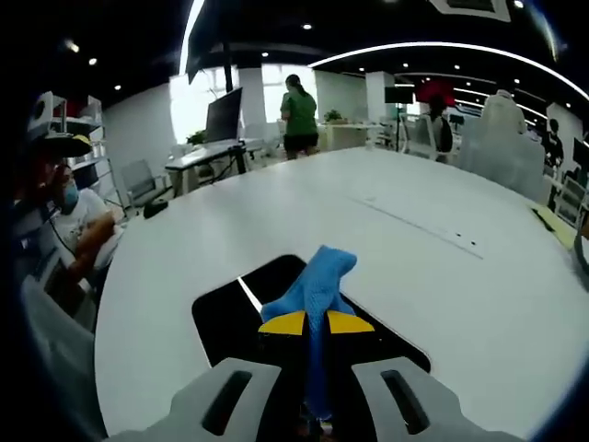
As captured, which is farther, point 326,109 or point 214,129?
point 326,109

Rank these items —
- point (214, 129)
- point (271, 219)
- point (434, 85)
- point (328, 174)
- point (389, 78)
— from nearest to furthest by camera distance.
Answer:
point (271, 219), point (328, 174), point (214, 129), point (434, 85), point (389, 78)

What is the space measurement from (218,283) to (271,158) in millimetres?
4353

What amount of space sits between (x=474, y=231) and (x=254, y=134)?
486.3 cm

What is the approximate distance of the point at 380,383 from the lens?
4.5 centimetres

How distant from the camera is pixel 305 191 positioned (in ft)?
1.57

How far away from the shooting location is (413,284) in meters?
0.20

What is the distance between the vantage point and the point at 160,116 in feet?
8.91

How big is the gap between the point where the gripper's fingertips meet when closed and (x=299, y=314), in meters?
0.03

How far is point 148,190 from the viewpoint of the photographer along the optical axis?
200.7cm

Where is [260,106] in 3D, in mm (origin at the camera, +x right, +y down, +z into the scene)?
(-1158, -2987, 4060)

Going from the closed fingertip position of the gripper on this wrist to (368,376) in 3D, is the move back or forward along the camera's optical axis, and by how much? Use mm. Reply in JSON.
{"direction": "back", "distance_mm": 78}

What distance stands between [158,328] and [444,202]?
0.59m

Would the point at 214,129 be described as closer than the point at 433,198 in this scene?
No

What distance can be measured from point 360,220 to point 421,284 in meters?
0.17

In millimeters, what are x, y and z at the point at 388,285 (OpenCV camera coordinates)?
(96, 70, 208)

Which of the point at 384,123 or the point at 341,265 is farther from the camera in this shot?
the point at 384,123

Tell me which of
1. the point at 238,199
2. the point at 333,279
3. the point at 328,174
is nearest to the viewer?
the point at 333,279

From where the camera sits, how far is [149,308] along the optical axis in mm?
188

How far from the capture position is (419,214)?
1.121 ft

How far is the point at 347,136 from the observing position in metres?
3.57

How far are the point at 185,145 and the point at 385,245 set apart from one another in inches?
108.41

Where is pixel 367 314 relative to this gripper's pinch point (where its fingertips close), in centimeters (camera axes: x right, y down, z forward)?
(4.9, 3.2, 4.6)

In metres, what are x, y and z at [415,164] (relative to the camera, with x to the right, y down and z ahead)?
(0.440, -0.254, 0.676)

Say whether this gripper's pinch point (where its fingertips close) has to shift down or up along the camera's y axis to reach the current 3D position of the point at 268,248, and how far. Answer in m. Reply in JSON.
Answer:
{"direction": "up", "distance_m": 0.022}

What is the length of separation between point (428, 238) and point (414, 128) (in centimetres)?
186.6

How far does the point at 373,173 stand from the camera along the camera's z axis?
570mm
